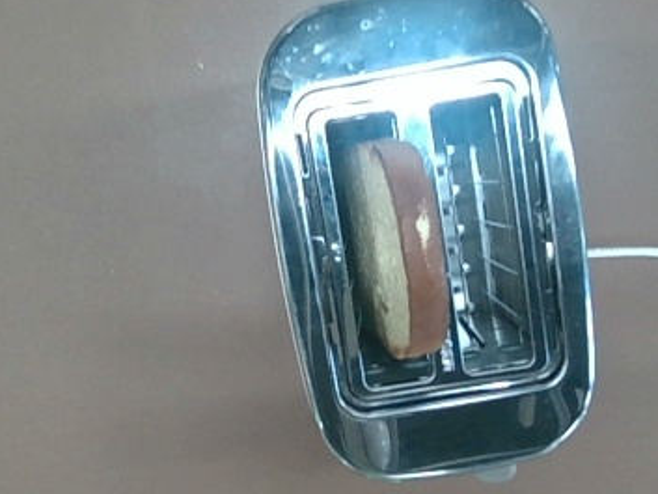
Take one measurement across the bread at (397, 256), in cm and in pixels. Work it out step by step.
Physical size ≈ 10.1 cm
Edges: (381, 138), (412, 358)
Size in the image = √((412 - 381)² + (358 - 138)²) = 222 px
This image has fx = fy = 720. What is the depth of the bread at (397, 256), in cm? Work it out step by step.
Depth = focal length · physical size / size in the image = 720 · 10.1 / 222 = 32.8 cm
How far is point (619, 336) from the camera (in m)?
0.553
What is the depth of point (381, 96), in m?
0.354
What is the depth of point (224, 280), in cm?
55.0
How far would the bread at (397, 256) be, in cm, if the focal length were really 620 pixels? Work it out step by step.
Depth = focal length · physical size / size in the image = 620 · 10.1 / 222 = 28.2 cm
